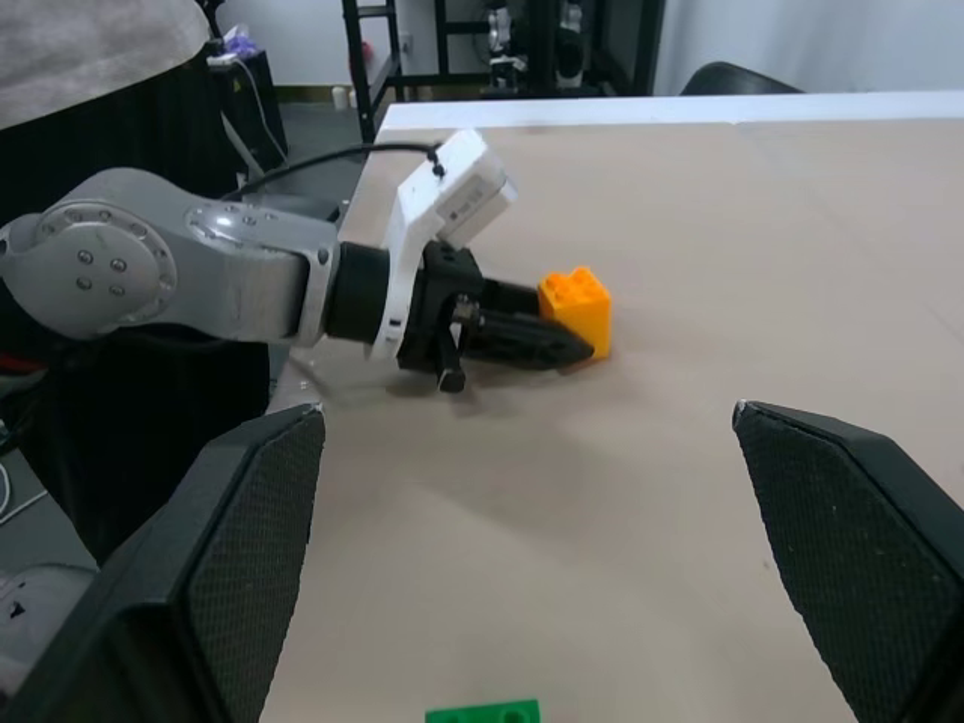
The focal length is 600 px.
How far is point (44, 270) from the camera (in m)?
0.228
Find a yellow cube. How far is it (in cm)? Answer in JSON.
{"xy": [580, 308], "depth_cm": 30.2}
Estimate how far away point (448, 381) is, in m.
0.274
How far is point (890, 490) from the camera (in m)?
0.068
